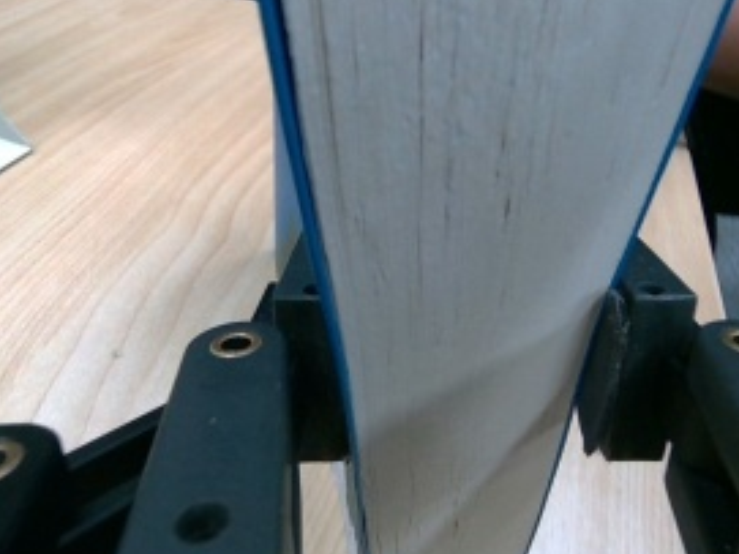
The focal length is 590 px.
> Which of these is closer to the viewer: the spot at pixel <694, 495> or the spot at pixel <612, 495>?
spot at pixel <694, 495>
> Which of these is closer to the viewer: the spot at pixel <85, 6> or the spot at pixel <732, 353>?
spot at pixel <732, 353>
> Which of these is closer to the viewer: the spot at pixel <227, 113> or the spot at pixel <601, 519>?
spot at pixel <601, 519>
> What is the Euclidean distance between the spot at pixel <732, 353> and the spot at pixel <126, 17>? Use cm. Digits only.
47.0
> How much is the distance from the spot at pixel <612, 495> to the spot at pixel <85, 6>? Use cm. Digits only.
46.5
